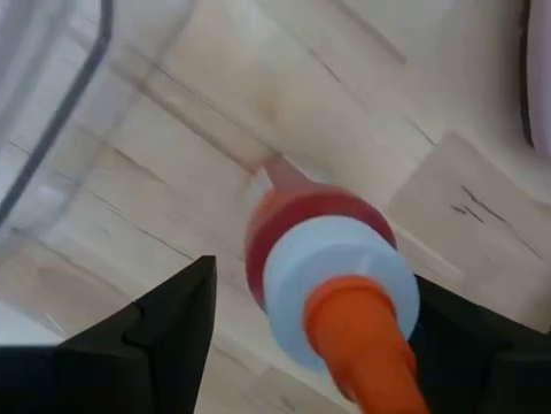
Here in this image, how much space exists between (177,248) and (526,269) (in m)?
0.163

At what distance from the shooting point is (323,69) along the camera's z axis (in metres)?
0.149

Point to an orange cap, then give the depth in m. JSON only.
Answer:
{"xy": [359, 328], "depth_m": 0.057}

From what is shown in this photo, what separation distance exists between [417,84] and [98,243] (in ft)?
0.491

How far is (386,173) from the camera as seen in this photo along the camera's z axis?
0.162 m

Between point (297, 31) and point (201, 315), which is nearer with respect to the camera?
point (201, 315)

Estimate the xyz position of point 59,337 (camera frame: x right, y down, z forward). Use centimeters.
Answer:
(-10.1, 6.1, 16.7)

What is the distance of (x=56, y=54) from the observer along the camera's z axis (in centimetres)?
13.9

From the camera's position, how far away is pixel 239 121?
0.496ft

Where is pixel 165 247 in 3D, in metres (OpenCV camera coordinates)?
(-0.048, 0.018, 0.161)

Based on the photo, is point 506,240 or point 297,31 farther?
point 506,240

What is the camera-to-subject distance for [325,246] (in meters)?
0.068

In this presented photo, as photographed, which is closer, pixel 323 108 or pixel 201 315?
pixel 201 315

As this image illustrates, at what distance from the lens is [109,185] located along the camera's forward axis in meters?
0.153

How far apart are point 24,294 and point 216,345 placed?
0.294ft

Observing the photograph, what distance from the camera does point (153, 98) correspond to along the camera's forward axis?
0.480 feet

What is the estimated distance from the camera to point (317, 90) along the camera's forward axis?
0.151 meters
